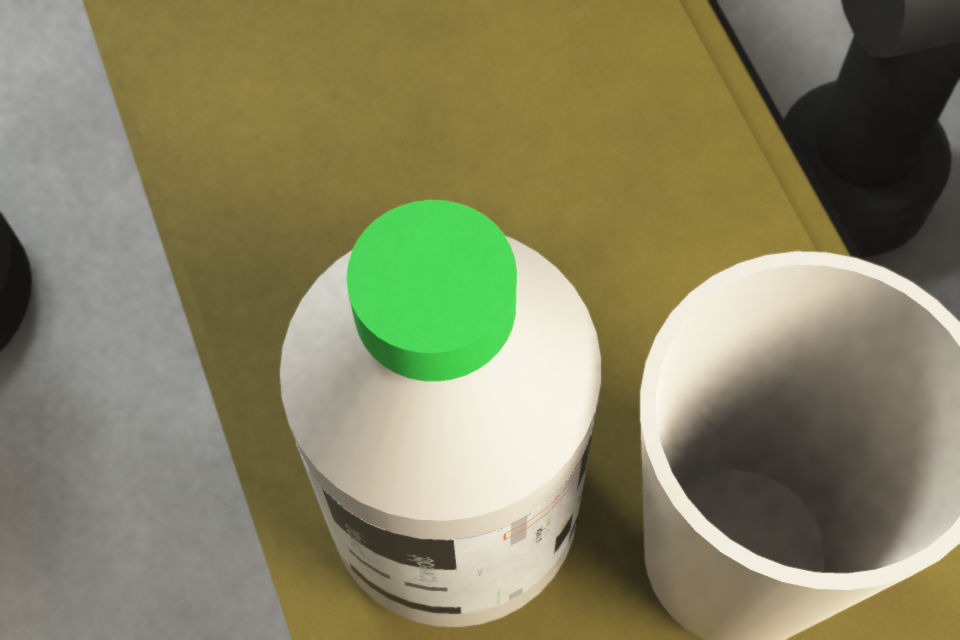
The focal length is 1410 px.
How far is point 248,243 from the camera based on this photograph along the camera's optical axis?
0.402 meters

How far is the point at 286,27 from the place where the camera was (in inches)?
17.07

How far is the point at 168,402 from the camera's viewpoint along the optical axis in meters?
0.558

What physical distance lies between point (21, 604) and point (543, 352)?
1.084 ft

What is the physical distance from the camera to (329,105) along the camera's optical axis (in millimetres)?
422

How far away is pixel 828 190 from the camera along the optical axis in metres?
0.554

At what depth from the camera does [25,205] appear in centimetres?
59.6

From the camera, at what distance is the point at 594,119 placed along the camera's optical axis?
1.373ft

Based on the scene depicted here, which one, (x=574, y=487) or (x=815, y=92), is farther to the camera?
(x=815, y=92)

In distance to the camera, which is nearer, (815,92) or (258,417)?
(258,417)

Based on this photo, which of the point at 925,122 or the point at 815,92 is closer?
the point at 925,122

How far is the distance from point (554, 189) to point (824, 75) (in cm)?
25.6

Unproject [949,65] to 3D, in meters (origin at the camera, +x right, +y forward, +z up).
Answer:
(0.160, 0.480, 0.087)

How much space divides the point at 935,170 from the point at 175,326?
0.310m

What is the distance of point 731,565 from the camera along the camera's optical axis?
263mm

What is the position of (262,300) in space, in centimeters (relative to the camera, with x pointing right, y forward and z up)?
(-6.1, 39.5, 0.5)

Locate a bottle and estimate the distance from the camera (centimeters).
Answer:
(444,412), 25.9 centimeters

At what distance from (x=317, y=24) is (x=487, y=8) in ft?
0.173
